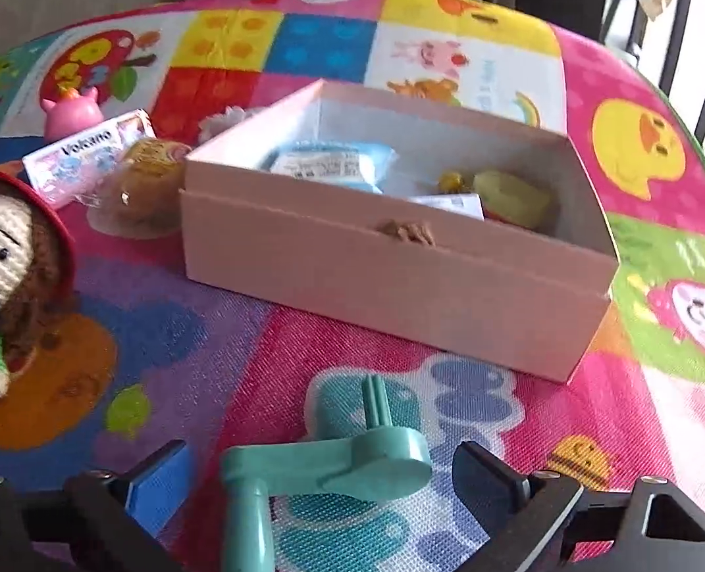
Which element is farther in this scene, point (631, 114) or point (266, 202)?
point (631, 114)

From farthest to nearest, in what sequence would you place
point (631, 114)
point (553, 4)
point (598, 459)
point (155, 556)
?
point (553, 4) → point (631, 114) → point (598, 459) → point (155, 556)

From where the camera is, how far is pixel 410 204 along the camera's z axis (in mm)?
196

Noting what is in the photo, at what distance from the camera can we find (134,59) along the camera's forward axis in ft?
1.496

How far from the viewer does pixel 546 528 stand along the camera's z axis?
0.070 metres

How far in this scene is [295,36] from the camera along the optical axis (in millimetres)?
464

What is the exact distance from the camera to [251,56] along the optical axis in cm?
45.4

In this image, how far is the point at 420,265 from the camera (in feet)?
0.679

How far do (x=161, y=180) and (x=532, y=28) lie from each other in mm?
457

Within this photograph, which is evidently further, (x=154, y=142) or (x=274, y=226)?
(x=154, y=142)

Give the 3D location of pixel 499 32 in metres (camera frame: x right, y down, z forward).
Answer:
(0.165, -0.284, 0.477)

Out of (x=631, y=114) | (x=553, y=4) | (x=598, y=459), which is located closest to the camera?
(x=598, y=459)

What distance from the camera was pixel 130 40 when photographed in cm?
46.7

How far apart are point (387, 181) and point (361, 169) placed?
0.099 metres

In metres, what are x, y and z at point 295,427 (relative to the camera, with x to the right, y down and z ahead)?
(-0.022, 0.054, 0.183)

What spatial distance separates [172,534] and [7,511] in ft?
0.297

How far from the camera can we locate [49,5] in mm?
1071

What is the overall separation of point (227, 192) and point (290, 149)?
0.092 metres

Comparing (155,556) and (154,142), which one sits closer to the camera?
(155,556)

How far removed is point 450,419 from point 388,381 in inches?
1.24

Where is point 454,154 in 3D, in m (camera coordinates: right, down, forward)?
(0.077, -0.099, 0.356)

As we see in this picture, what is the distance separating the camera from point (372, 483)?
149mm

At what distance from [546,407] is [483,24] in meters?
0.451
